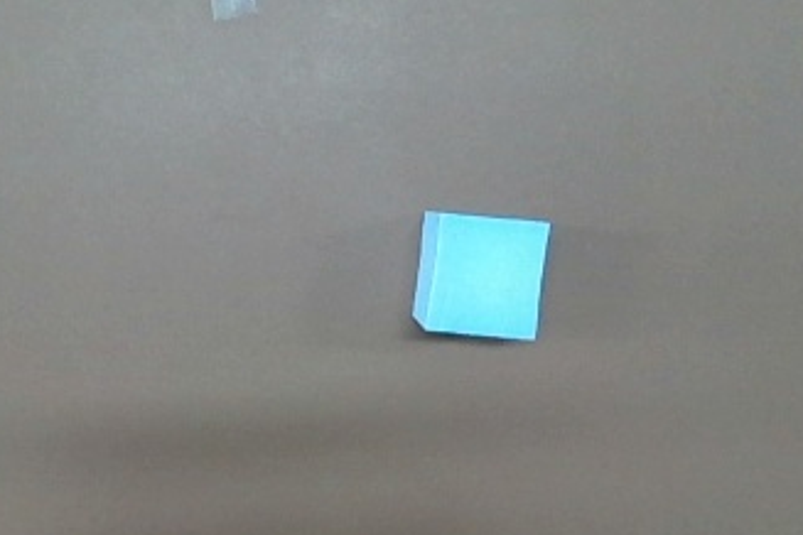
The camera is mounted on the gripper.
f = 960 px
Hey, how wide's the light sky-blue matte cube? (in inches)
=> Approx. 2.6 inches.
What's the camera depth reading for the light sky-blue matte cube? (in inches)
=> Approx. 20.2 inches.
